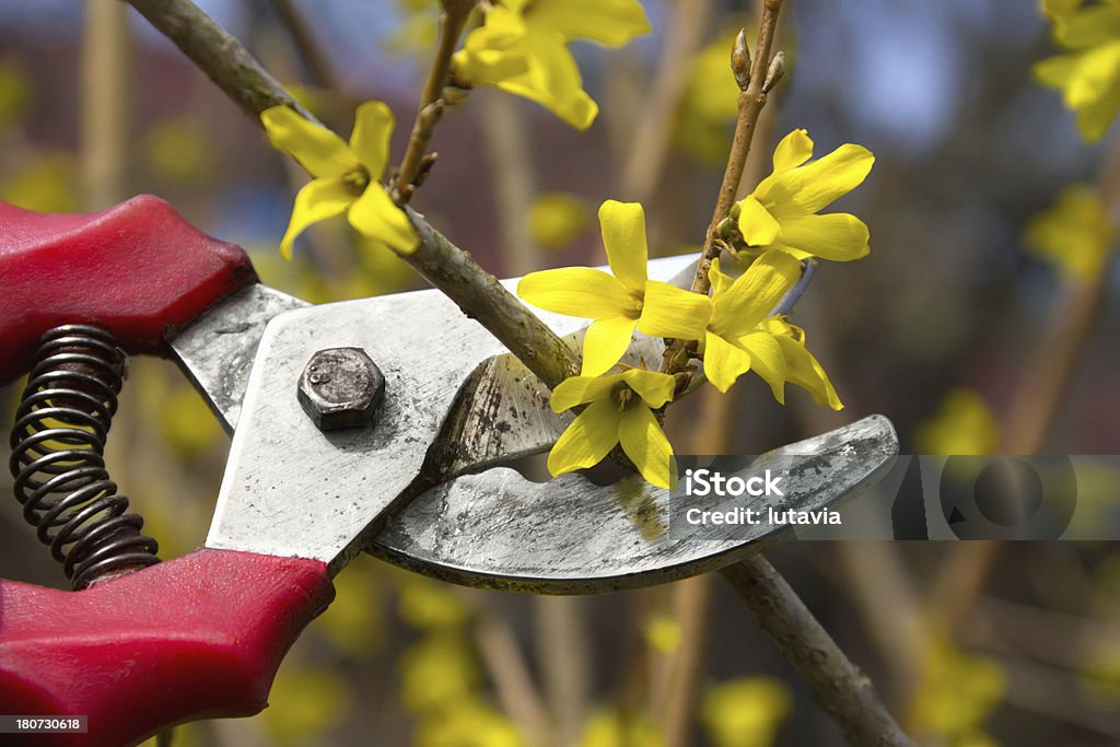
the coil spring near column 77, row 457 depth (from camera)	22.4cm.
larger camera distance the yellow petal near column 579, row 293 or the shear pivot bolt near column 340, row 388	The shear pivot bolt.
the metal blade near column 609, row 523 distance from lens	21.9cm.
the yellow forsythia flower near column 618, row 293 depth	20.4cm.
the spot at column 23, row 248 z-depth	23.6cm.
